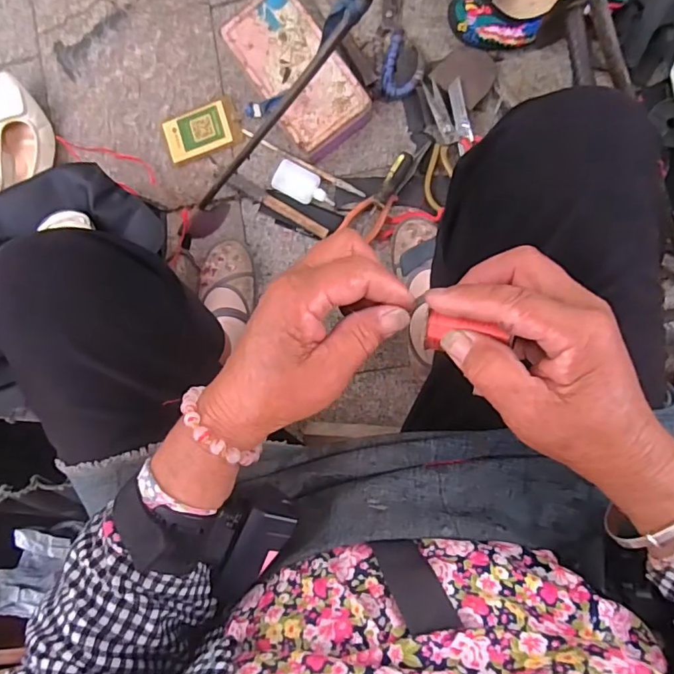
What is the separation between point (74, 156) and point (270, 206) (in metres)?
0.297

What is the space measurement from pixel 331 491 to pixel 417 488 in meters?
0.054

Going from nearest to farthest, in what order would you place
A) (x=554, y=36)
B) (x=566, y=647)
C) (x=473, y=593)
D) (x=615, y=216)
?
(x=566, y=647)
(x=473, y=593)
(x=615, y=216)
(x=554, y=36)

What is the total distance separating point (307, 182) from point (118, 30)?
1.182ft

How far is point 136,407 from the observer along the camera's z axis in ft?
1.042

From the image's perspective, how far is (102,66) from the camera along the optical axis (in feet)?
2.442

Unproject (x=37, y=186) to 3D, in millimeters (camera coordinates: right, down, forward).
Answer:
(-390, -193, 644)

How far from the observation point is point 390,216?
71.0 centimetres

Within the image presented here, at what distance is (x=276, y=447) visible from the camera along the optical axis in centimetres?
32.1

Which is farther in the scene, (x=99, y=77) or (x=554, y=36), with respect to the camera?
(x=99, y=77)

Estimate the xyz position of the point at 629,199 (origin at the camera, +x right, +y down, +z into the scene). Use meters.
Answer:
(0.164, -0.076, 0.283)

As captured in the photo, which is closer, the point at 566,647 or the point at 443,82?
the point at 566,647

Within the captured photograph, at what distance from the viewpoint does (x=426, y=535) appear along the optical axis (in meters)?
0.276

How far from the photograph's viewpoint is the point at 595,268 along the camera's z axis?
11.08 inches

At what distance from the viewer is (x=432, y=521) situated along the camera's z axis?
0.926 feet

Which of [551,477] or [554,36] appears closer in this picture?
[551,477]

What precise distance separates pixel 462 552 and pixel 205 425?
0.155 metres

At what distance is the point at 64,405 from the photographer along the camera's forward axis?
1.026 ft

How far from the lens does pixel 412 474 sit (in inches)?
11.96

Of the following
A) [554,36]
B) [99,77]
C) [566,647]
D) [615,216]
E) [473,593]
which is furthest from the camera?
[99,77]

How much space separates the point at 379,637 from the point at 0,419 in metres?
0.494

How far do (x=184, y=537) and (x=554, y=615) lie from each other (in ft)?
0.641

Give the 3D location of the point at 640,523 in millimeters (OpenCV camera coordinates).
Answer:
(150, 94, 241)
